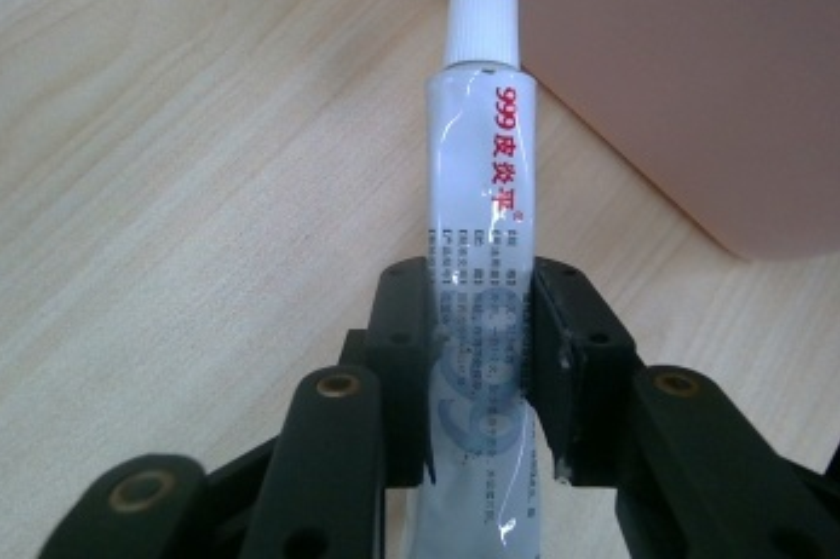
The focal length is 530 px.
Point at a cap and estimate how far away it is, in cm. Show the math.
Pixel: (495, 32)
Endpoints: (449, 22), (516, 22)
Apparent size = 516 - 449 = 67 px
Physical size: about 1.3 cm
Depth = focal length * physical size / apparent size = 530 * 1.3 / 67 = 10.3 cm
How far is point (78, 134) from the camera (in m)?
0.138
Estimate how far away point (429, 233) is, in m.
0.098
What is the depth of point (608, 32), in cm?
13.6
